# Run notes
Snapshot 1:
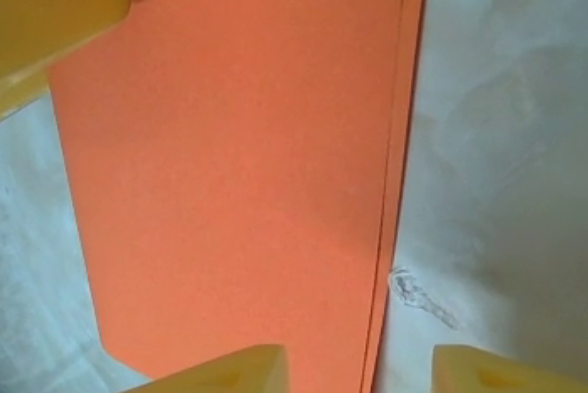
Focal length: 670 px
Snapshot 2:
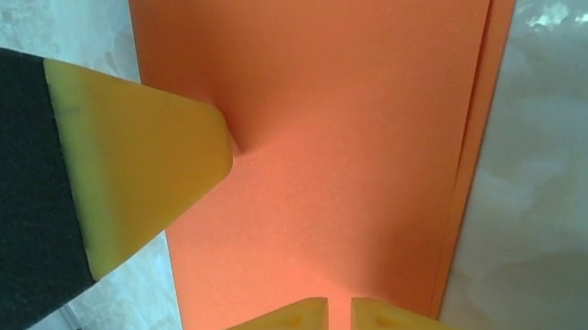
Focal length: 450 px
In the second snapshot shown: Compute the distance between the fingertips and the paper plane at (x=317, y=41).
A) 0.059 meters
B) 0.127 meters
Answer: A)
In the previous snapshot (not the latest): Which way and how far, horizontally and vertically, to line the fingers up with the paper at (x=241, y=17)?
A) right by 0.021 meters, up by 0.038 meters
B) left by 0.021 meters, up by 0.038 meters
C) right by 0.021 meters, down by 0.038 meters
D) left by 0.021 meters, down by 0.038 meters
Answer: B)
